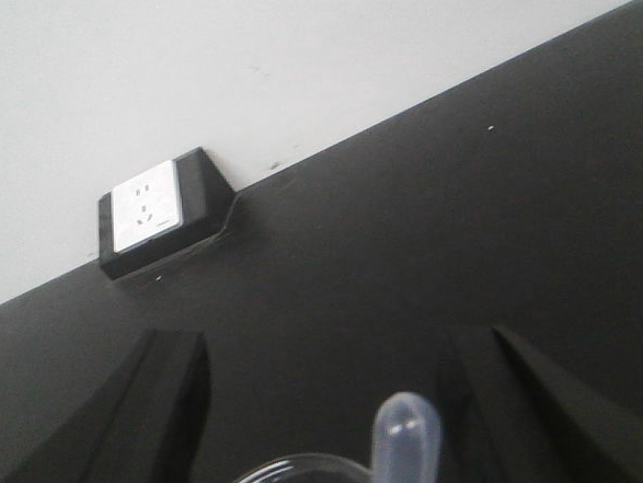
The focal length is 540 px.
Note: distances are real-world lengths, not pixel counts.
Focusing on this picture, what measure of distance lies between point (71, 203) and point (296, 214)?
1.018 ft

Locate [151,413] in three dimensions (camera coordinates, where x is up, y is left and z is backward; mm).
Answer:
(-28, 28, -90)

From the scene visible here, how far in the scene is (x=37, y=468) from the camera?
7.6 centimetres

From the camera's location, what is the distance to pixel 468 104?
487 millimetres

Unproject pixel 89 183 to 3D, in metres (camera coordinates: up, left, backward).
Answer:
(0.067, 0.267, -0.625)

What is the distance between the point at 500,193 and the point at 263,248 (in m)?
0.207

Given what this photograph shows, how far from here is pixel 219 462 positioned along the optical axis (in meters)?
0.287

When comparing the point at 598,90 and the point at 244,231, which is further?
the point at 244,231

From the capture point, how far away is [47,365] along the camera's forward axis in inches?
19.91

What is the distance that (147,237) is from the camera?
1.834 feet

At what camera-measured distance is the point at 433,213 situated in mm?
378

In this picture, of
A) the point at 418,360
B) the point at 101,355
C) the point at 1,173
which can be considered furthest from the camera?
the point at 1,173

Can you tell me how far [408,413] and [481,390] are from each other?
64 millimetres

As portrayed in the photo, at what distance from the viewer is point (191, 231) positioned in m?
0.549

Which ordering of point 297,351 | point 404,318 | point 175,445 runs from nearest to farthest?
point 175,445 < point 404,318 < point 297,351

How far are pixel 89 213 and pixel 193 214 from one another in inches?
6.94

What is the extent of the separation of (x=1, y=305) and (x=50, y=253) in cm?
12.0

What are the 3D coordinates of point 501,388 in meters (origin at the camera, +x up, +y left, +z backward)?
(-0.025, -0.030, -0.093)

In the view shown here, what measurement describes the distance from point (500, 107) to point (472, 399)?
40.3 cm

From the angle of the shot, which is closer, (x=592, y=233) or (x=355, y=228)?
(x=592, y=233)

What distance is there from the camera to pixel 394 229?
0.386 meters

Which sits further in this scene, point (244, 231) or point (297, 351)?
point (244, 231)

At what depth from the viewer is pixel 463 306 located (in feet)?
0.951
